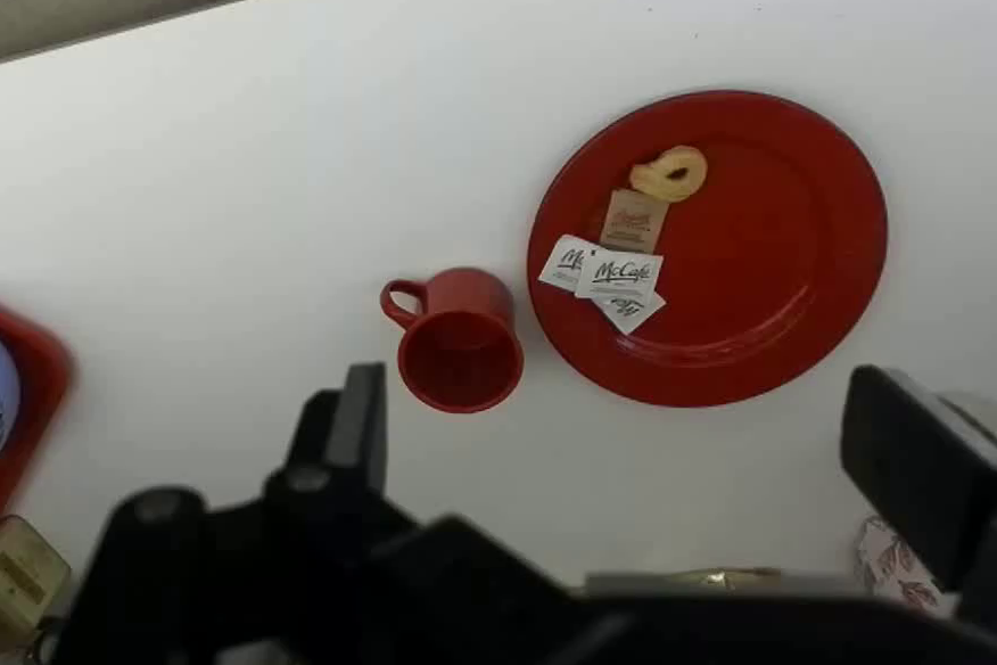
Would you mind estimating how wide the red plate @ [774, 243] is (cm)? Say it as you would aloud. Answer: twenty-six centimetres
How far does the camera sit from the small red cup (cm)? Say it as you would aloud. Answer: sixty-nine centimetres
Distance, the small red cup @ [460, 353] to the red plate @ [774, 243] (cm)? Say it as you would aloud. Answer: twenty-six centimetres
